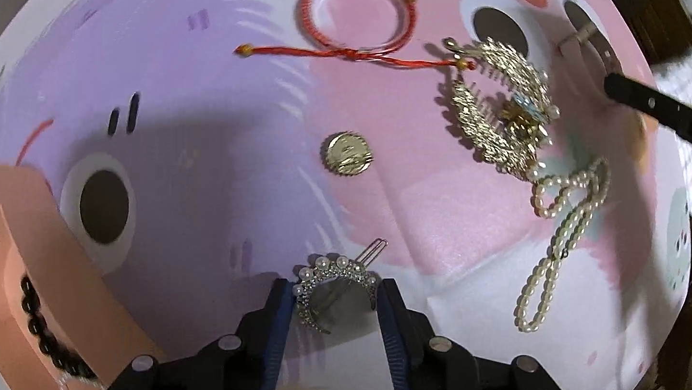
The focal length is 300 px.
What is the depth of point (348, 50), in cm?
11.9
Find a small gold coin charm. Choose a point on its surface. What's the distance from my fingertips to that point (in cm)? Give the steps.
Where the fingertips would meet: at (328, 292), depth ≈ 13.1 cm
Small gold coin charm: at (346, 151), depth ≈ 12.2 cm
Forward = object depth - fingertip depth = 12.2 - 13.1 = -0.9 cm
Right of the fingertips ≈ 0.7 cm
Down from the fingertips ≈ -6.1 cm
Distance = √(forward² + right² + down²) = √((-0.9)² + 0.7² + (-6.1)²) = 6.2 cm
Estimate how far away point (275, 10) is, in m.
0.120
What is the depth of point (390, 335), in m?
0.092
